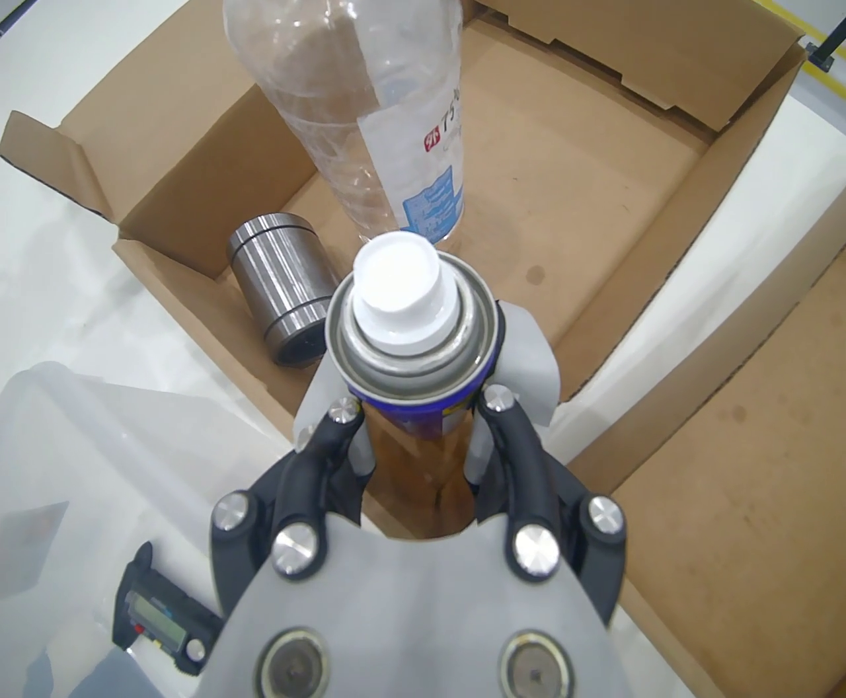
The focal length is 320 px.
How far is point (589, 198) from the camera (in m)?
0.20
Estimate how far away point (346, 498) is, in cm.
8.0
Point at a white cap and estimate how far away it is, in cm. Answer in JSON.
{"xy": [408, 330], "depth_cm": 6.8}
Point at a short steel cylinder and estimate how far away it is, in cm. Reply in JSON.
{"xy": [281, 290], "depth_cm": 15.5}
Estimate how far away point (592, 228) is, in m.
0.19
